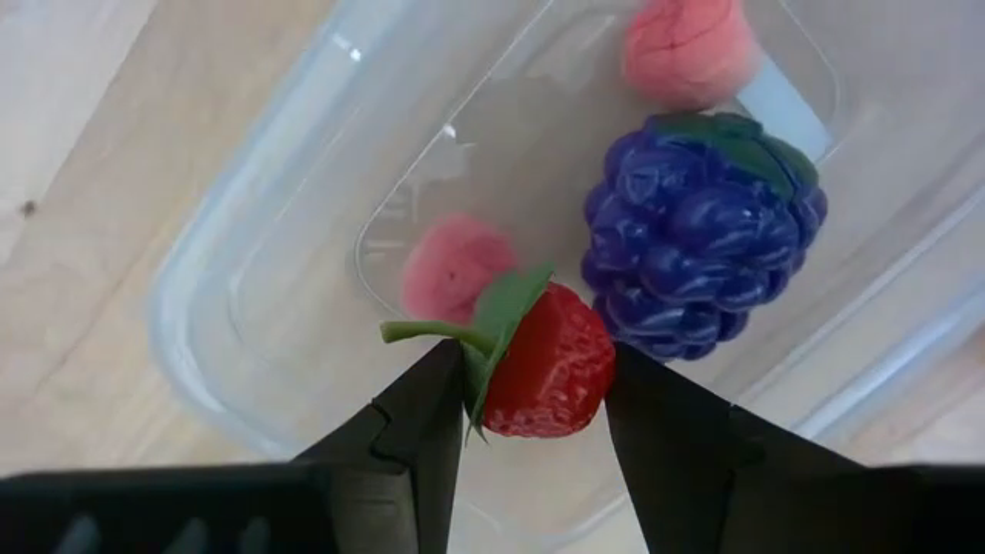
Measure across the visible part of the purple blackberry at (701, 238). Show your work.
Real span ≈ 4.3 cm
Edge pixels: (598, 186), (787, 281)
Span in pixels = √((787 - 598)² + (281 - 186)²) = 212 px
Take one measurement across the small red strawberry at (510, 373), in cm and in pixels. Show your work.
Real span ≈ 3.2 cm
Edge pixels: (480, 298), (536, 436)
Span in pixels = √((536 - 480)² + (436 - 298)²) = 149 px
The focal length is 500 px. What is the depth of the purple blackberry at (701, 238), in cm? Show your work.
Distance = focal length · real span / span in pixels = 500 · 4.3 / 212 = 10.1 cm
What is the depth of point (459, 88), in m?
0.130
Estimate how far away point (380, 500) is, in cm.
4.8
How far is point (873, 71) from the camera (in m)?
0.131
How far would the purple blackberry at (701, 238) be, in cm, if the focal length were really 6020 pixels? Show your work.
Distance = focal length · real span / span in pixels = 6020 · 4.3 / 212 = 122.1 cm
